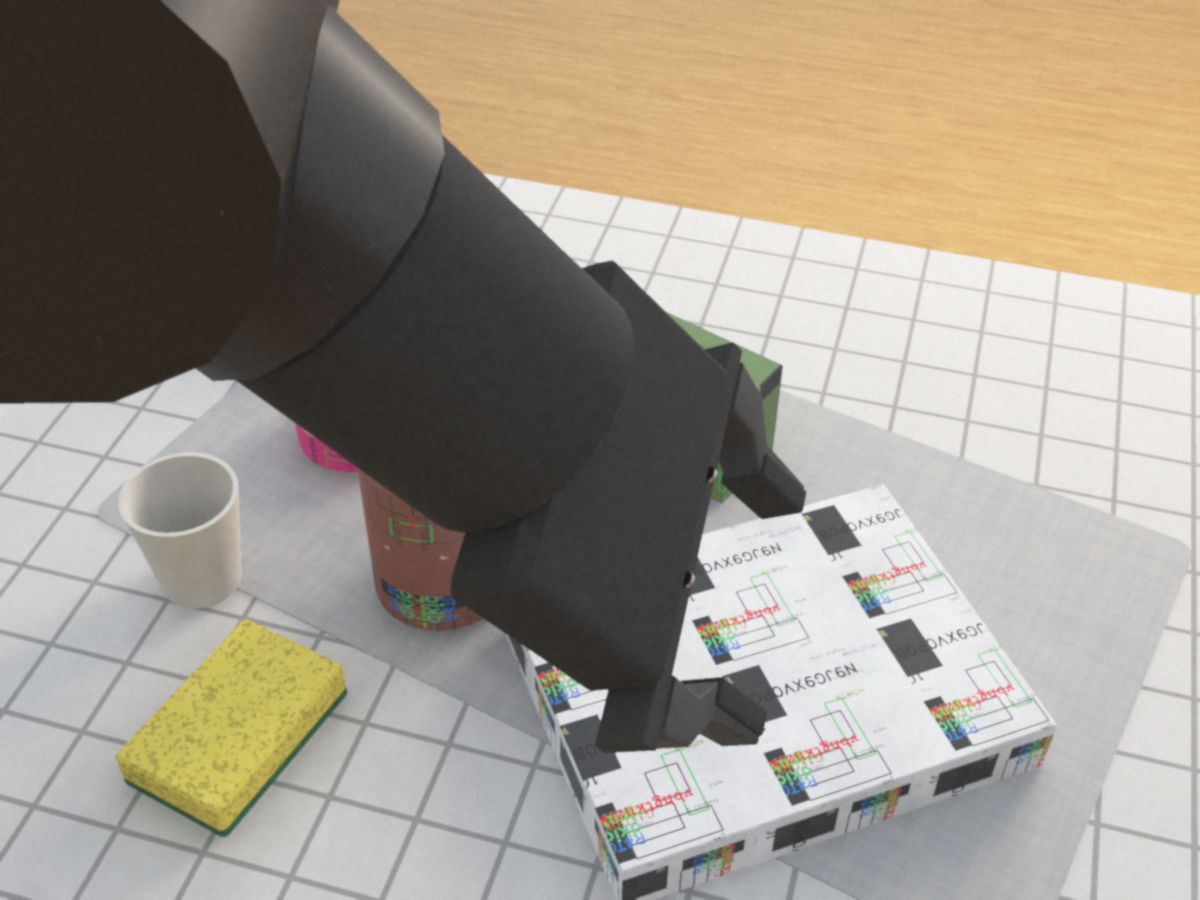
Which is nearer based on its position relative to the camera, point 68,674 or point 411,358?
point 411,358

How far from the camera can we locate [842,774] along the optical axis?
78.7 centimetres

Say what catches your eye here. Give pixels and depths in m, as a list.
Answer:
- sponge (232, 727): 0.824 m
- box (832, 687): 0.828 m

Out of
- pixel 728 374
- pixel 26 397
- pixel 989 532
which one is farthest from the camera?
pixel 989 532

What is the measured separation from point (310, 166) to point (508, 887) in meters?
0.573

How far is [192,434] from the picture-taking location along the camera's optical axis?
1.031 metres

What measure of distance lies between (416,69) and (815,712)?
2.116 meters

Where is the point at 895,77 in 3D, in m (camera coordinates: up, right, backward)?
(0.681, 0.541, -2.692)

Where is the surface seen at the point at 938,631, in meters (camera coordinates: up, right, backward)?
(-0.106, 0.197, -0.858)

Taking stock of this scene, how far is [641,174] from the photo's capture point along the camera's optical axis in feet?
8.071

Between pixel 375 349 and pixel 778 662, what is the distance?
1.857 ft

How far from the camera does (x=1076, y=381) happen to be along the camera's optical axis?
3.542ft

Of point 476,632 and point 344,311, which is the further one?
point 476,632

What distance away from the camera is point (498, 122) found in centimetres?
257.3

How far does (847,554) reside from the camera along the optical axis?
2.954 feet

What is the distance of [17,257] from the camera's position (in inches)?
10.37

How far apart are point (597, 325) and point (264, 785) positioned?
21.69 inches

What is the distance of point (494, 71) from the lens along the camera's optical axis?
106.24 inches
